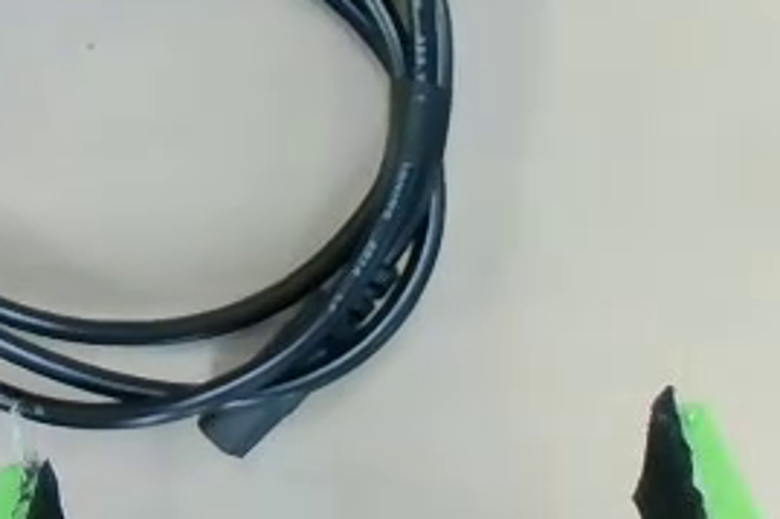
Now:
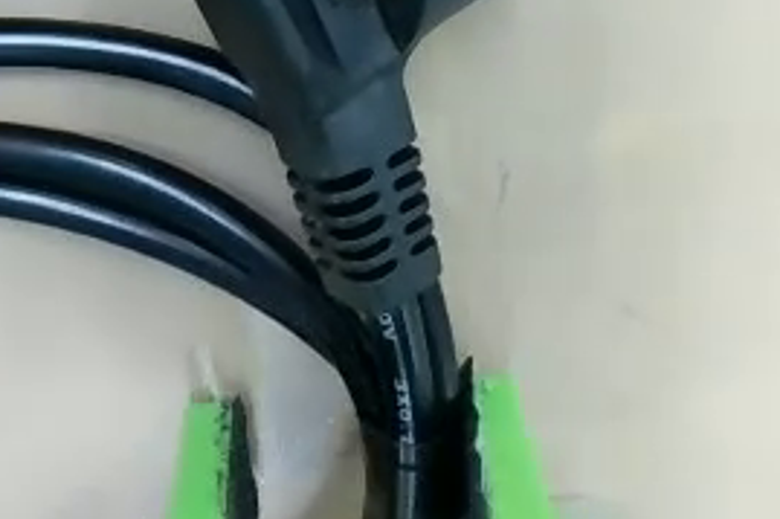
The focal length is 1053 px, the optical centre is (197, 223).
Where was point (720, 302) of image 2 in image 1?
[616, 81]
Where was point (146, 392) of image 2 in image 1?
[254, 71]
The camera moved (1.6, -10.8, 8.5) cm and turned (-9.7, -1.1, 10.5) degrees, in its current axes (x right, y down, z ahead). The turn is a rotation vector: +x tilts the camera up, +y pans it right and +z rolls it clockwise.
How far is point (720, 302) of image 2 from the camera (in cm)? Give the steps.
Match in image 1: (616, 81)
Lens distortion: too large to triangulate
Estimated depth ≈ 15.1 cm
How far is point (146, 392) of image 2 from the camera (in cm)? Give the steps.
Match in image 1: (254, 71)
Lens distortion: small
Without the rotation = (254, 71) rotated by (9.7, 1.1, -10.5) degrees = (230, -127)
Parallax in y = -127 − 392 = -519 px
Pixels from centre = -127 − 223 = -350 px
Depth = (focal length × move down − pixels from centre × move ahead) ÷ parallax = (1053 × (-10.8) − (-350) × 8.5) ÷ (-519) = (-11372.4 − (-2975)) ÷ (-519) = -8397.4 ÷ (-519) = 16.2 cm
